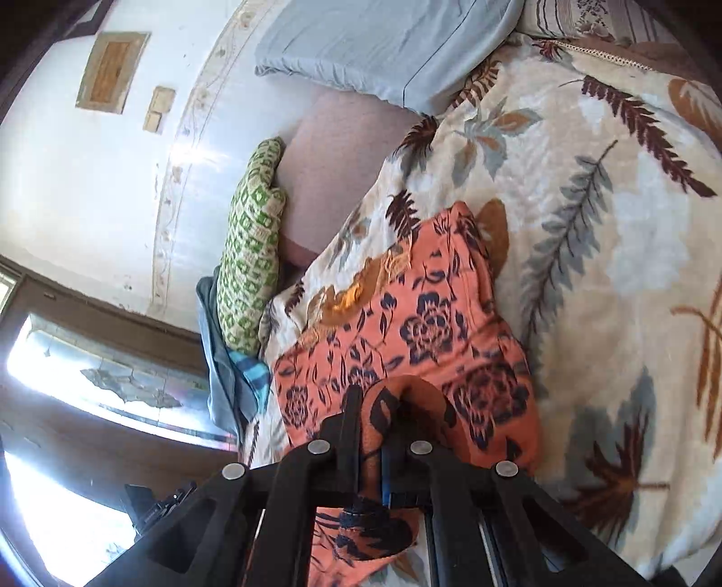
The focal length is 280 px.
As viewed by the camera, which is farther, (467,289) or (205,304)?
(205,304)

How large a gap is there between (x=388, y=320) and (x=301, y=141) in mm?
514

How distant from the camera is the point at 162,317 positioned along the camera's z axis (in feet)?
3.949

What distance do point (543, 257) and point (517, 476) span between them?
20.7 centimetres

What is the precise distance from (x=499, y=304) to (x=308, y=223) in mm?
531

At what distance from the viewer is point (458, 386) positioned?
222mm

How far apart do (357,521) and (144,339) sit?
60.22 inches

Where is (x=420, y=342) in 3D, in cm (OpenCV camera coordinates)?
(5.8, 2.6, 29.0)

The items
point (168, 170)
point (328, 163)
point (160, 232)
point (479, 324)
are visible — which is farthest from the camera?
point (160, 232)

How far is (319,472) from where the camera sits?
0.074 metres

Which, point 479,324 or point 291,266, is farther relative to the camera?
point 291,266

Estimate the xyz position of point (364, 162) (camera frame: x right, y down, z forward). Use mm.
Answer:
(-3, -332, 527)

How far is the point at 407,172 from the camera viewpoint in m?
0.406

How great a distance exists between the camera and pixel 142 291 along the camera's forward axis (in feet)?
3.704

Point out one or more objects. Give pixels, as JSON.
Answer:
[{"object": "blanket", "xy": [609, 270]}]

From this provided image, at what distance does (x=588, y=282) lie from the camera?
162 millimetres

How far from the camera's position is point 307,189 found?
0.585 metres

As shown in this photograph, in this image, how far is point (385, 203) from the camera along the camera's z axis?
43.0cm
